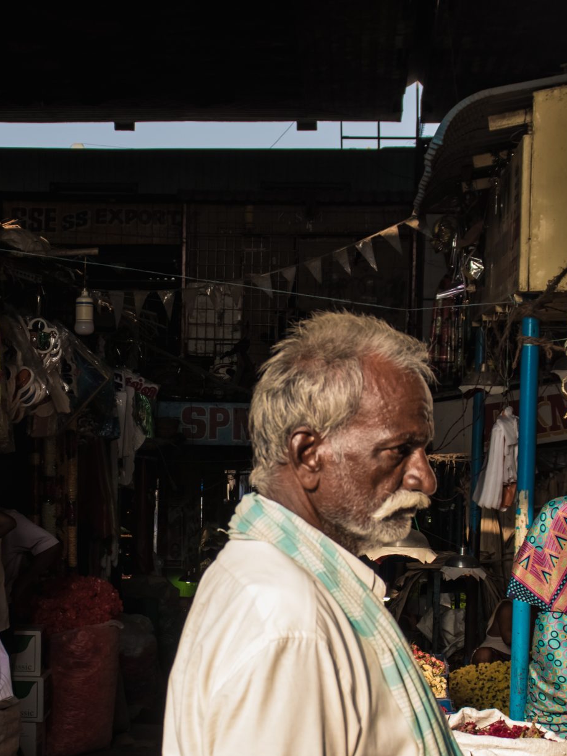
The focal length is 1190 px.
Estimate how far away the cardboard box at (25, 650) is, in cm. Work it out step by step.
Opposite edges: (26, 629), (26, 677)
Physical span ≈ 28.3 cm
Span in pixels = 677 - 629 = 48 px
Depth = focal length · physical span / span in pixels = 1190 · 28.3 / 48 = 701.6 cm
